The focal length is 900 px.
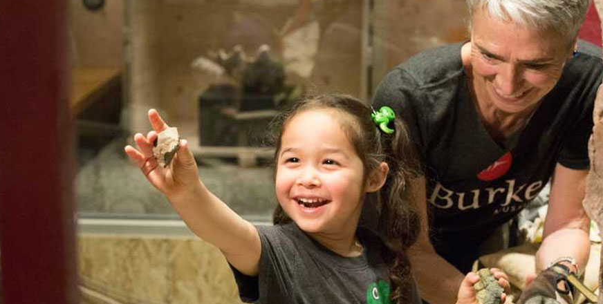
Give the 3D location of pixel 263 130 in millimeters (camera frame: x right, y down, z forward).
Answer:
(-131, -75, 3104)

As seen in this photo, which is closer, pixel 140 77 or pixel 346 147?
pixel 346 147

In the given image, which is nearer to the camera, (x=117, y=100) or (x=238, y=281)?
(x=238, y=281)

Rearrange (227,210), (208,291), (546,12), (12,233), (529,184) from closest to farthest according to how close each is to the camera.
(12,233) → (227,210) → (546,12) → (529,184) → (208,291)

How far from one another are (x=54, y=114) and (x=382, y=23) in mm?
2703

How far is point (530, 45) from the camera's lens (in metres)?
1.38

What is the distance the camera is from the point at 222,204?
3.76ft

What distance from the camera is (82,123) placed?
3118 mm

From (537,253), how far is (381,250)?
41 centimetres

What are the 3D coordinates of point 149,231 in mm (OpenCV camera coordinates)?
(-534, 279, 3199)

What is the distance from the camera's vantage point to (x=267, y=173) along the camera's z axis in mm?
3269

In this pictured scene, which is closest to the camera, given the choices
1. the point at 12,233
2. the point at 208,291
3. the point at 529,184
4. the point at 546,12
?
the point at 12,233

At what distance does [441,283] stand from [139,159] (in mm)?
835

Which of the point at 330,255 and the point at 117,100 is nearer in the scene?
the point at 330,255

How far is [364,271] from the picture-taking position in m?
1.42

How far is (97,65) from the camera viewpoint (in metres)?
3.13

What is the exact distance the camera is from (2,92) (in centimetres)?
55

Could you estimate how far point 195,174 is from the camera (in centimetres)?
104

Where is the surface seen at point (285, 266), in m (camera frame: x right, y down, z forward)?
(-0.02, 0.17, 1.32)

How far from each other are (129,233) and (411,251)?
5.85 ft

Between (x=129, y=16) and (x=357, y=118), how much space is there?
194 centimetres

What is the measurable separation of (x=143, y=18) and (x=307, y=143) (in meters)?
1.99

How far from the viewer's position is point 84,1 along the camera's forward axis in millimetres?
3041
